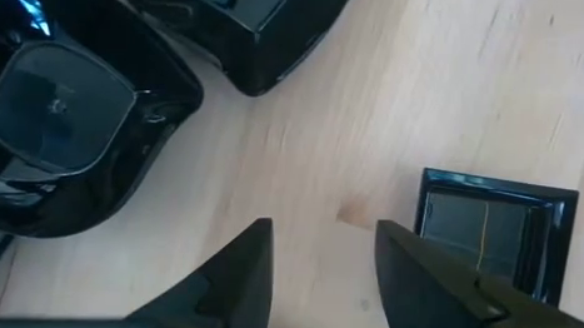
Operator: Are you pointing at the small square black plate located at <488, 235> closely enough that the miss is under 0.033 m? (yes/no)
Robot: no
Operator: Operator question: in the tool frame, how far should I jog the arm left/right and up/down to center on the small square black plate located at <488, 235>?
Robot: 0.072 m to the right, 0.024 m down
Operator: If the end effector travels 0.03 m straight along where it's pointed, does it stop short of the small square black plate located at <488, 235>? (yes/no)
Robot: yes
